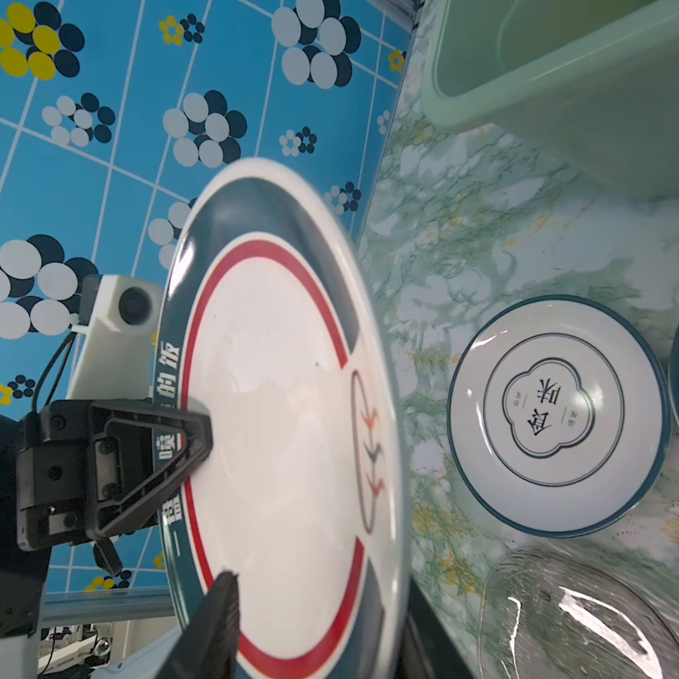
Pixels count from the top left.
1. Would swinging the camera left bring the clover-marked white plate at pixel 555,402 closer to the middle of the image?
No.
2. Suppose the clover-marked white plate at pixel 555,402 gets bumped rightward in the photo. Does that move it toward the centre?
No.
